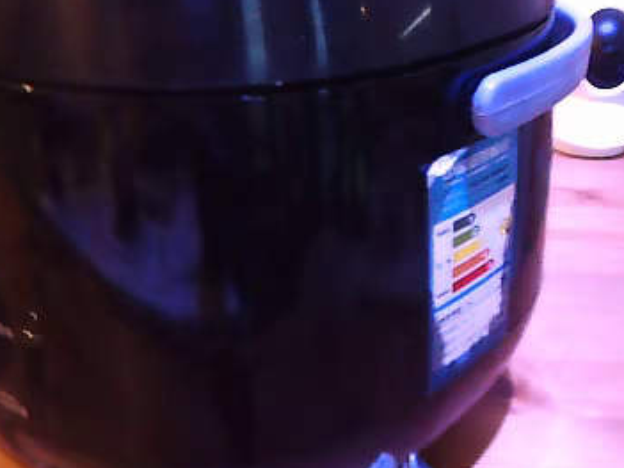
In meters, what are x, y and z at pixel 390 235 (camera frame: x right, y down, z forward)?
(0.022, 0.000, 0.228)

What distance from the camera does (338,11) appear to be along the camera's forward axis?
20.2 centimetres

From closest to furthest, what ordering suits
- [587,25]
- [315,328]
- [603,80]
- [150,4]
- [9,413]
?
1. [150,4]
2. [315,328]
3. [9,413]
4. [587,25]
5. [603,80]

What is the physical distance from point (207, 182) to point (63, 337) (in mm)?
65

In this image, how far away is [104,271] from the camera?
0.715ft

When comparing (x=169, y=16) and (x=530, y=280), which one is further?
(x=530, y=280)

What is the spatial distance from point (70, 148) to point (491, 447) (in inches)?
8.81

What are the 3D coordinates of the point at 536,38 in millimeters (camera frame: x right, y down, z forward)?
(70, -61, 253)

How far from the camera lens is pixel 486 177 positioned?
248 millimetres

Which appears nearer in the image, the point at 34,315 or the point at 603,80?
the point at 34,315

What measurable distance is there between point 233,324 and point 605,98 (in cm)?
51.3

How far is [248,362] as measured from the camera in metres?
0.227

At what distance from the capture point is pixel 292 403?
0.235 metres

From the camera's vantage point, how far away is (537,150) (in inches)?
10.74

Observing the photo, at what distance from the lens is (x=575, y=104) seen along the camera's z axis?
0.659 meters

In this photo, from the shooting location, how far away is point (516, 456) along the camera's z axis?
33.6 centimetres

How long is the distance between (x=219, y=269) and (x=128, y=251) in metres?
0.023

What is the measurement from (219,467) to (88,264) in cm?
7.1

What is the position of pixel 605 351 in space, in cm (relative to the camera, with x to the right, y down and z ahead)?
(15.2, 6.1, 40.6)

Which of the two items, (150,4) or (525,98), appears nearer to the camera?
(150,4)

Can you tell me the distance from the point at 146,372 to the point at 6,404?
2.22 inches

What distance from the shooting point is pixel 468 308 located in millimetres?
264

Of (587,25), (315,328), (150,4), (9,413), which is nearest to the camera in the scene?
(150,4)
